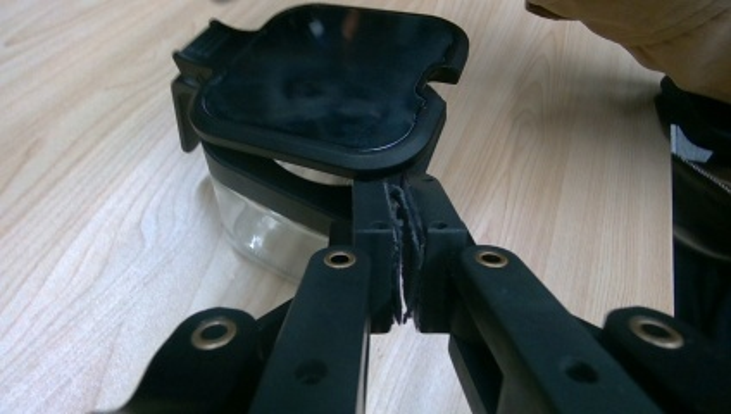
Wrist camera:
Of the spot at pixel <66, 156> and the spot at pixel <133, 33>, which lies nearer to the camera?
The spot at pixel <66, 156>
What is the Euclidean distance between the spot at pixel <66, 156> and the spot at pixel <483, 163> (centimeters)?
24.1 cm
How much distance separates the camera from the spot at pixel <483, 163> (centimeters)?
25.1 cm
For this image, determine the depth of the spot at pixel <288, 130>. Measure in centimeters.
11.2 cm
The spot at pixel <666, 271> — depth (centimeters)?
24.0 cm
What's the distance from my viewpoint to the spot at pixel <87, 106> (centimeters)?
20.8 cm
Find the distance between the spot at pixel <443, 178> and the camera. Measure in centimeters.
23.7 cm
How distant is the spot at pixel <666, 271> from the spot at pixel <87, 106> (centimeters)?
36.5 cm
